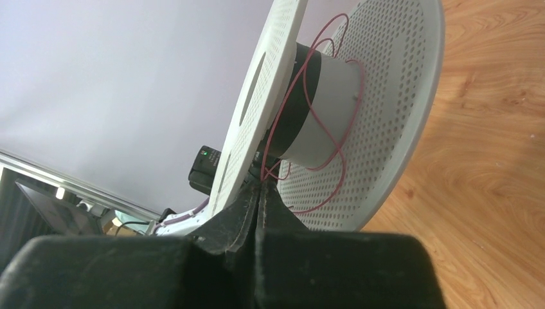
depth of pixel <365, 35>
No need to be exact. 19 centimetres.
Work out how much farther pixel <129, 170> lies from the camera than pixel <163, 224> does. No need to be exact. 24 centimetres.
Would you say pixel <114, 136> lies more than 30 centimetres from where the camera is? Yes.
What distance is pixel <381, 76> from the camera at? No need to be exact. 15 centimetres.
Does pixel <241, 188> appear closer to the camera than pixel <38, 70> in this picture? Yes.
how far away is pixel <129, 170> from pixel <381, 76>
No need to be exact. 80 centimetres.
